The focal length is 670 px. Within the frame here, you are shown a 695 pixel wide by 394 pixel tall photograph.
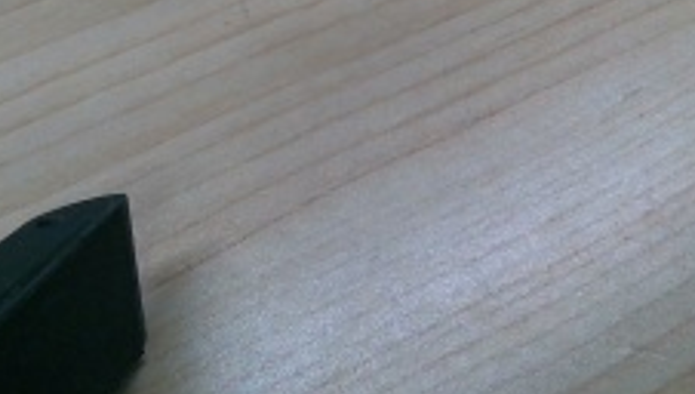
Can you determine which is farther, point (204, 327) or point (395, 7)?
point (395, 7)

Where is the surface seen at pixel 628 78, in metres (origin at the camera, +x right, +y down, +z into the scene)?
(0.054, -0.023, 0.124)

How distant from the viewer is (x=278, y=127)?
12.0cm

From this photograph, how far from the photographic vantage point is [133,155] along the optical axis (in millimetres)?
119

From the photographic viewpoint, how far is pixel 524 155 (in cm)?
11.8

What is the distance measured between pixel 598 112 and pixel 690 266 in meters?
0.032

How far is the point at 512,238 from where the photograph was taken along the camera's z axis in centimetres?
11.2

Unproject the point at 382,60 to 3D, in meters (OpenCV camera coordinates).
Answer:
(0.007, -0.026, 0.126)

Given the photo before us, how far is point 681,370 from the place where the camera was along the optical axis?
0.332 feet

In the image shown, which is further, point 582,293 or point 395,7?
point 395,7

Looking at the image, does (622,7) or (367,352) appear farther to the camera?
(622,7)

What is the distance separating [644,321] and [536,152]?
0.034 m

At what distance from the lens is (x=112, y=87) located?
4.94 inches

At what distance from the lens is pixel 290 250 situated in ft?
0.368

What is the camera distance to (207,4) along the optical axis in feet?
0.436

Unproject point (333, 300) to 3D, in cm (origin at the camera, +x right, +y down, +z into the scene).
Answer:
(-0.2, 1.7, 10.8)

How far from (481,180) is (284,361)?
4.5 centimetres

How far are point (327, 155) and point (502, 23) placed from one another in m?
0.045

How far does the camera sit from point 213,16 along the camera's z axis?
0.132 meters

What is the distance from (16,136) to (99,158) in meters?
0.016

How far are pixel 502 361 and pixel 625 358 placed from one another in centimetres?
1.9
